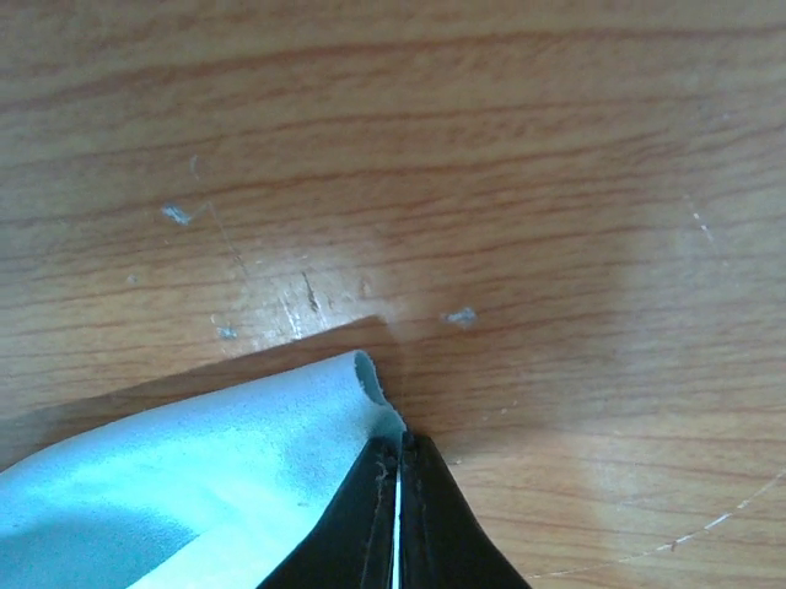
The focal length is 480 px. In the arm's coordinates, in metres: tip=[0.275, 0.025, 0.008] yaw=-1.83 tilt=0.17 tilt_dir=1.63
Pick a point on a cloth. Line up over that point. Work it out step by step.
Cloth: pixel (186, 480)
Where the gripper would land: (401, 449)
Error right in the picture ≈ -0.045 m
Error up in the picture ≈ -0.009 m
Picture right, in the arm's axes = (cos(yaw), sin(yaw)) = (cos(-1.83), sin(-1.83)) = (-0.256, -0.967)
Picture up, in the arm's axes = (-sin(yaw), cos(yaw)) = (0.967, -0.256)
Move = error right · picture right + error up · picture up = -0.045 · (-0.256, -0.967) + (-0.009) · (0.967, -0.256) = (0.003, 0.046) m
Target = tip + move = (0.275, 0.025) + (0.003, 0.046) = (0.278, 0.071) m
Distance to move = √(0.003² + 0.046²) = 0.046 m
Lined up already (within 0.02 m)? 0.046 ≥ 0.02, so no
